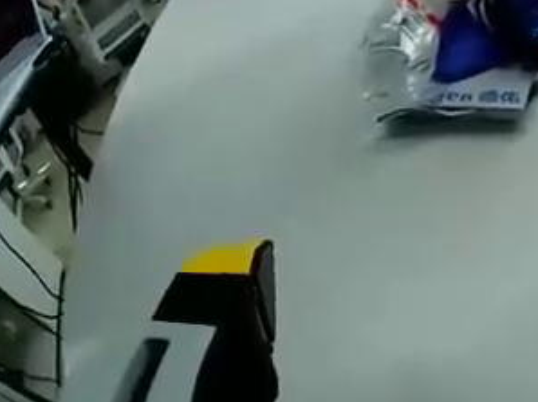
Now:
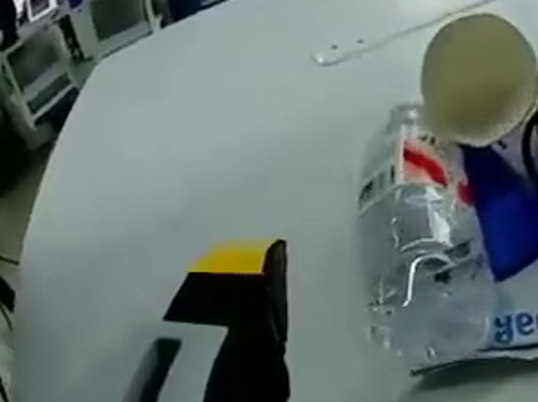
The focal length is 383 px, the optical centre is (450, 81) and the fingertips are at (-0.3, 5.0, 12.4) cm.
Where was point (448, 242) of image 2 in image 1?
[411, 53]
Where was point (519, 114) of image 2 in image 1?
out of view
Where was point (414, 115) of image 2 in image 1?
out of view
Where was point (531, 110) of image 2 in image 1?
out of view
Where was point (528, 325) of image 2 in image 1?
[454, 97]
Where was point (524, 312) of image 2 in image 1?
[454, 91]
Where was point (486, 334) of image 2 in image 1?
[425, 98]
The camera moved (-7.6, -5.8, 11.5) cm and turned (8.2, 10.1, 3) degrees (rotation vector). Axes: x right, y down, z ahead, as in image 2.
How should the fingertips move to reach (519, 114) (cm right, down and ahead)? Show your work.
In image 1: out of view, so can't triangulate
Estimated depth ≈ 21.3 cm
Right of the camera = (x − centre x) × depth / focal length = (519 − 450) × 21.3 / 383 = 3.8 cm
Down from the camera = (y − centre y) × depth / focal length = (114 − 81) × 21.3 / 383 = 1.8 cm
From the fingertips = (right, down, depth) − fingertips = (3.8, 1.8, 21.3) − (-0.3, 5.0, 12.4) = (4.1, -3.2, 8.9) cm
Would closing now pinch that exact spot? no
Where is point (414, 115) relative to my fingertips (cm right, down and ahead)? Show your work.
In image 1: out of view, so can't triangulate
Estimated depth ≈ 21.4 cm
Right of the camera = (x − centre x) × depth / focal length = (414 − 450) × 21.4 / 383 = -2.0 cm
Down from the camera = (y − centre y) × depth / focal length = (115 − 81) × 21.4 / 383 = 1.9 cm
From the fingertips = (right, down, depth) − fingertips = (-2.0, 1.9, 21.4) − (-0.3, 5.0, 12.4) = (-1.7, -3.1, 9.0) cm
Would closing now pinch that exact spot? no
